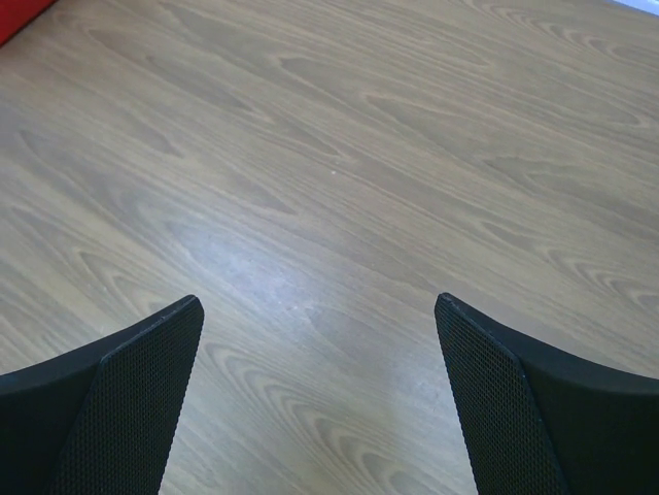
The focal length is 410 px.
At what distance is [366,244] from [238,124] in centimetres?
18.5

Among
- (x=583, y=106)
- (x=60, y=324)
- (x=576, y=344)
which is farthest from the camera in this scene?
(x=583, y=106)

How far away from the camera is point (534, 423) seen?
77 mm

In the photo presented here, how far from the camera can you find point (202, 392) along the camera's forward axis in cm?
31.7

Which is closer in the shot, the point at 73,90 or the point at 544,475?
the point at 544,475

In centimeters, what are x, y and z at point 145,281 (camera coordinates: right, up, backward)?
(-16.5, -2.8, -35.6)

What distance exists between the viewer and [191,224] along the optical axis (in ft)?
1.22

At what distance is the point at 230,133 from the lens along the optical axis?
1.331ft

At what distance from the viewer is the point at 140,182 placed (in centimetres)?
39.4

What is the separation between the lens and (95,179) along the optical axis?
40.0cm

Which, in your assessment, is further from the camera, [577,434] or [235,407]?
[235,407]

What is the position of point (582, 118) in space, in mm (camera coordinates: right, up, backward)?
(236, 124, -377)

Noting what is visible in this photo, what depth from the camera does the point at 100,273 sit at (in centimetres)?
36.2

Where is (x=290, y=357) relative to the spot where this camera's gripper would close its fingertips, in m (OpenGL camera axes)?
(-0.027, -0.066, -0.172)

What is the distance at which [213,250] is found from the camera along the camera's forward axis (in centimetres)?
36.1

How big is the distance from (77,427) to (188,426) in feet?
0.85

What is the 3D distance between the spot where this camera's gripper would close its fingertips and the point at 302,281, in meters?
0.20

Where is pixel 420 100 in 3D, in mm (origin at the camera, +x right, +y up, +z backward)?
(88, 148, -400)

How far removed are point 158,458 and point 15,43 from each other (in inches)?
23.07

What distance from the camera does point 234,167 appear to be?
39.1 cm

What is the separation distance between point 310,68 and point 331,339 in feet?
0.94

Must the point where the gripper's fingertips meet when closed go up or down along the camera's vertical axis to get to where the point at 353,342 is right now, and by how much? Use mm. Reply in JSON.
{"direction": "down", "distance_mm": 54}

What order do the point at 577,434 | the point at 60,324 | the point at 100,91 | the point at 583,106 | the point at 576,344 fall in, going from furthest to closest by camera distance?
the point at 100,91 → the point at 583,106 → the point at 60,324 → the point at 576,344 → the point at 577,434

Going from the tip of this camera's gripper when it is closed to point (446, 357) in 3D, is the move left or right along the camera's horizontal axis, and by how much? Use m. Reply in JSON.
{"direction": "right", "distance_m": 0.045}

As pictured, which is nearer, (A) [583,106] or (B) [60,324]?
(B) [60,324]

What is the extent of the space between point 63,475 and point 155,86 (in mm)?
449
